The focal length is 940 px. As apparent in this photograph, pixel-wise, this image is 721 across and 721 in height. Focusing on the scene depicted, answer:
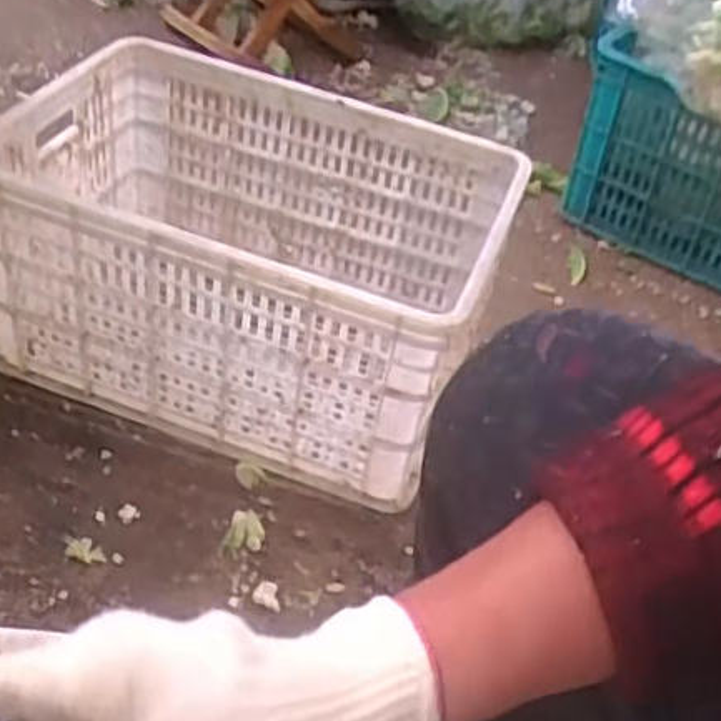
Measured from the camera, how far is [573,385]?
0.407m

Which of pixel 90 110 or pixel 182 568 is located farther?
pixel 90 110

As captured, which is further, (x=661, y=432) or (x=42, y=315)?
(x=42, y=315)

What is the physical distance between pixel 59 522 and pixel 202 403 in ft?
0.631

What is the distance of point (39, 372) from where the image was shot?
41.25 inches

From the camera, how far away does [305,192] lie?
1.201 metres

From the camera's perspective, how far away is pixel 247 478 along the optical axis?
100.0cm

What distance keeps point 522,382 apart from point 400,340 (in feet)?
1.363

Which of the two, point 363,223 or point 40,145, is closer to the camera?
point 40,145

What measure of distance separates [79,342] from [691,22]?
817mm

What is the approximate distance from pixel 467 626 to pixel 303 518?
659mm

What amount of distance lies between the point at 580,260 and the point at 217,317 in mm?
557

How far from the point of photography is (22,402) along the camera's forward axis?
105.4cm

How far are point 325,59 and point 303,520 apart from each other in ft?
3.620

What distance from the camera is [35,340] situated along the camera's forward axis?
102.2 centimetres

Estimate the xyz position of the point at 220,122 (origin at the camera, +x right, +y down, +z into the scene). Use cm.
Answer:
(-17.3, -29.4, 117.4)

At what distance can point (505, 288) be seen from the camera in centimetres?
124.6

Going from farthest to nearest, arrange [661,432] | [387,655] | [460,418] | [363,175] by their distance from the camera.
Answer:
1. [363,175]
2. [460,418]
3. [661,432]
4. [387,655]

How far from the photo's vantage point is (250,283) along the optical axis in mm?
854

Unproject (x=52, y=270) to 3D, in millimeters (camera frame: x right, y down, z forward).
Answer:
(-308, -90, 944)

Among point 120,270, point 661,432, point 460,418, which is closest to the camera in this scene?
point 661,432

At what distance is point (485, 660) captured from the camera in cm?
30.9

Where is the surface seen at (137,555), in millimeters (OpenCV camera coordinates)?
(-222, 194, 936)
